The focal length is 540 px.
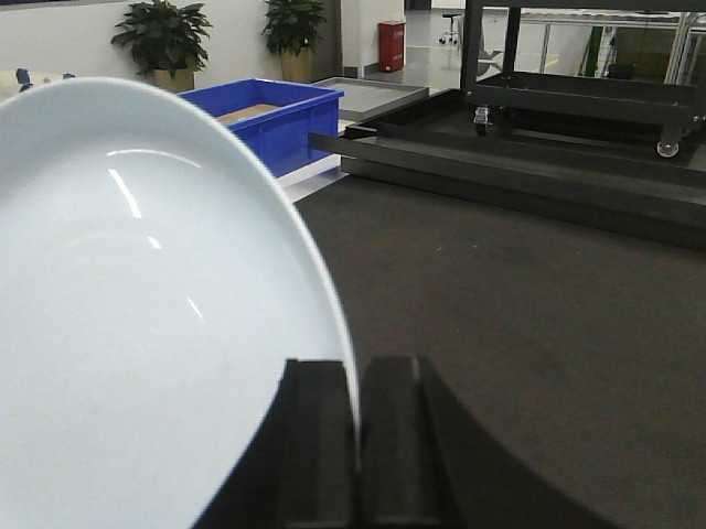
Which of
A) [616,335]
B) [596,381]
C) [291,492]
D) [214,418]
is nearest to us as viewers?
[291,492]

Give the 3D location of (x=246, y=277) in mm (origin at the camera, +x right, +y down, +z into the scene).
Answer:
(-33, 10, 171)

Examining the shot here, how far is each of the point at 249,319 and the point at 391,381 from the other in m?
0.076

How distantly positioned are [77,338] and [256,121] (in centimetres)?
104.2

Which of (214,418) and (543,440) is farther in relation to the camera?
(543,440)

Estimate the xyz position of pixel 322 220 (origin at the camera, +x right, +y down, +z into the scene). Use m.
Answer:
(-0.056, -0.047, 1.014)

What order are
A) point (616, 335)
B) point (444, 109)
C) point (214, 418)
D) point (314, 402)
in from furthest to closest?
point (444, 109), point (616, 335), point (214, 418), point (314, 402)

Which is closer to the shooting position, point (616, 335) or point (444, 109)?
point (616, 335)

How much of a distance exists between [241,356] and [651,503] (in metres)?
0.471

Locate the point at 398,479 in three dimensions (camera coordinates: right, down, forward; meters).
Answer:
(0.007, 0.035, 0.082)

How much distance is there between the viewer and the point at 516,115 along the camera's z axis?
1.714 metres

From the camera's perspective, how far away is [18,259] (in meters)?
0.181

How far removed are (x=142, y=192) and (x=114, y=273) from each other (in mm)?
28

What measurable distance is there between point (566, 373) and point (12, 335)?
0.589 m

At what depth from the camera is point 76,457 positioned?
169 millimetres

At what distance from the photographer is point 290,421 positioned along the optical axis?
92mm

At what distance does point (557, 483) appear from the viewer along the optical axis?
0.501 m

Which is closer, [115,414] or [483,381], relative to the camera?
[115,414]

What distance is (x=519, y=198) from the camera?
100.2 centimetres

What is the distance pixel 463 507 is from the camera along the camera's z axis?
0.069 metres

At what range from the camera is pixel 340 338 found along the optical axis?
0.482 ft

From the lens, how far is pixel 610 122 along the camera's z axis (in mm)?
1583
